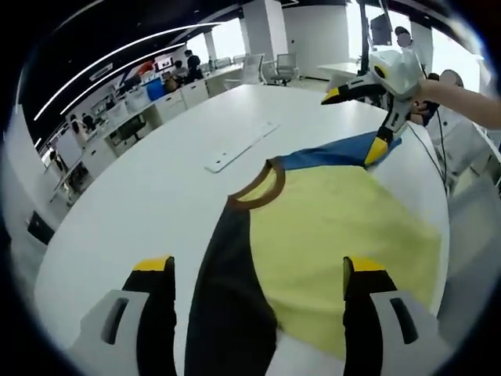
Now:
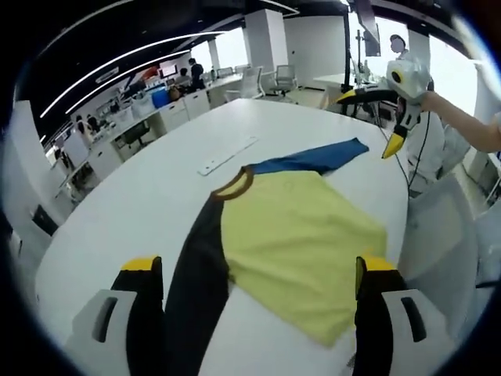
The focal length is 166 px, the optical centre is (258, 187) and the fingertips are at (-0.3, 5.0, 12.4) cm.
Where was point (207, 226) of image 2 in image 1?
[230, 248]
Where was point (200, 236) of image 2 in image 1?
[221, 263]
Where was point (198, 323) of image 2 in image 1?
out of view
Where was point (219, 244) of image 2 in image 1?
[253, 276]
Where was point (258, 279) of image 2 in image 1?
[313, 320]
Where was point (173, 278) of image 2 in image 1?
[189, 319]
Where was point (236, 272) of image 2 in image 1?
[283, 316]
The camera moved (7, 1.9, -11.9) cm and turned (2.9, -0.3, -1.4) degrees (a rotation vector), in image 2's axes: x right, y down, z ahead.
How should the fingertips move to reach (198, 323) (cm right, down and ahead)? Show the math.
In image 1: out of view, so can't triangulate
Depth ≈ 20.4 cm
Right of the camera ≈ -10.7 cm
Down from the camera ≈ 24.2 cm
From the fingertips = (right, down, depth) - fingertips = (-10.7, 24.2, 20.4) - (-0.3, 5.0, 12.4) = (-10.4, 19.2, 8.0) cm
Is that point where the fingertips would close? no
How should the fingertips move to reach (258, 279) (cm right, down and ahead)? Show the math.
In image 1: (313, 320)
Lens distortion: too large to triangulate
Depth ≈ 26.1 cm
Right of the camera ≈ 0.0 cm
Down from the camera ≈ 16.2 cm
From the fingertips = (right, down, depth) - fingertips = (0.0, 16.2, 26.1) - (-0.3, 5.0, 12.4) = (0.3, 11.2, 13.7) cm
Is that point where the fingertips would close? no
